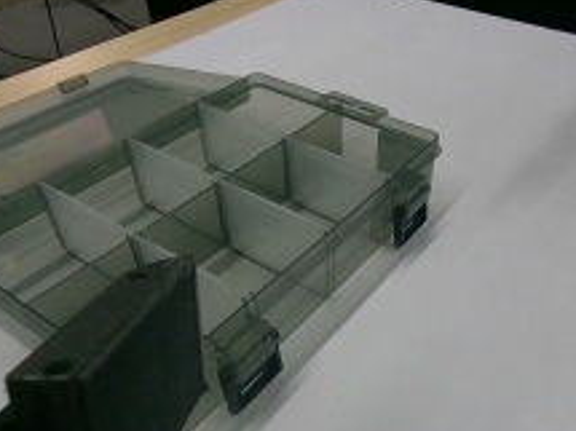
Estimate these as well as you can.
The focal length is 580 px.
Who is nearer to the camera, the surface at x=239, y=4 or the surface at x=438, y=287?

The surface at x=438, y=287

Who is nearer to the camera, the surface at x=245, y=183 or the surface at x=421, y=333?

The surface at x=421, y=333

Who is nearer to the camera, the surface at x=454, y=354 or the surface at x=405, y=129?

The surface at x=454, y=354

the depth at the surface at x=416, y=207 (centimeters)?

28 cm

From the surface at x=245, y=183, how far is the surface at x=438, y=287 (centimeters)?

11 cm

